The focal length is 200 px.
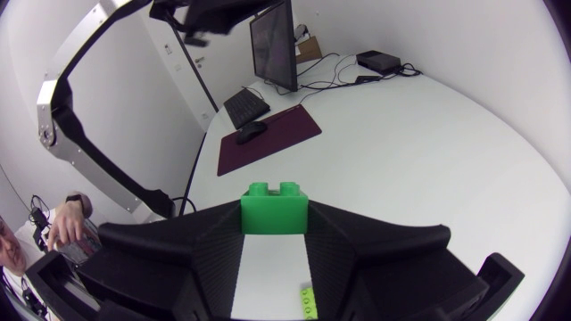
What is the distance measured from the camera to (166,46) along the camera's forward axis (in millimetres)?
2114

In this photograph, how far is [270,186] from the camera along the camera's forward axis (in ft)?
1.63

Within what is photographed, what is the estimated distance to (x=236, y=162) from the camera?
63.5 cm

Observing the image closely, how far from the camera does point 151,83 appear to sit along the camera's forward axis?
184.0cm

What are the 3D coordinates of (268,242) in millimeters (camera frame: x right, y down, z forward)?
(-19, 182, 370)

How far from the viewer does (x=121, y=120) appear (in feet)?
4.25

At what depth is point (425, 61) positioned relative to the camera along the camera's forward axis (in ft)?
1.99

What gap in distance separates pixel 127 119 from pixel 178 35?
1.39 metres

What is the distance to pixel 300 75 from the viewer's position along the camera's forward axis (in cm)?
111.6

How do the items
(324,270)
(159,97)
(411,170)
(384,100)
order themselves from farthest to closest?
1. (159,97)
2. (384,100)
3. (411,170)
4. (324,270)

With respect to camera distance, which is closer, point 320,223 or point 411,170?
point 320,223

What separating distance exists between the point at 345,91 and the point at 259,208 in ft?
2.51

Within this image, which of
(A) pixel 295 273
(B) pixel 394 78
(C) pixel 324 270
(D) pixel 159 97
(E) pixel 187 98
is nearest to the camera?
(C) pixel 324 270

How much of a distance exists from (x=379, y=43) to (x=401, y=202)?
921 millimetres

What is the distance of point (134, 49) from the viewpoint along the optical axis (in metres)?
1.59

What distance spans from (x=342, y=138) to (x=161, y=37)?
2.68m

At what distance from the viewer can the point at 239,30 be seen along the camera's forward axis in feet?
7.23

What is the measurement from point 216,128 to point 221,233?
0.92m

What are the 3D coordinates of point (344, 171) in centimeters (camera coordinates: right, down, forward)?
(15.2, 4.9, 44.3)

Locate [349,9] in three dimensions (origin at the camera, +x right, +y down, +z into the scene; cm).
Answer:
(43.4, -85.8, 96.2)

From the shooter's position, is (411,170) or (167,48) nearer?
(411,170)

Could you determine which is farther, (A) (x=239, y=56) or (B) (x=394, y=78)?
(A) (x=239, y=56)

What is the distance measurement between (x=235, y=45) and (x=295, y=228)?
2664mm
